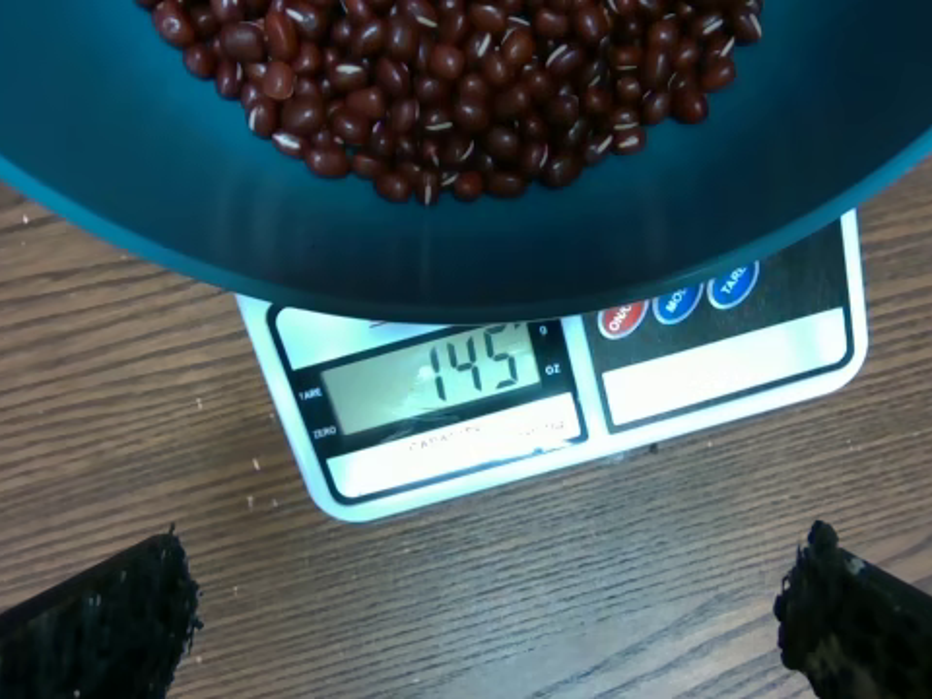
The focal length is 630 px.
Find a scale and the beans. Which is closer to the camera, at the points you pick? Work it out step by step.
Scale: pixel (558, 389), depth ≈ 16.2 cm
Beans: pixel (461, 78), depth ≈ 11.8 cm
Compare the depths: 11.8 < 16.2
Answer: beans
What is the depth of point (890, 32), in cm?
9.3
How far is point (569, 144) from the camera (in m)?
0.122
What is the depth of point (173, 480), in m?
0.176
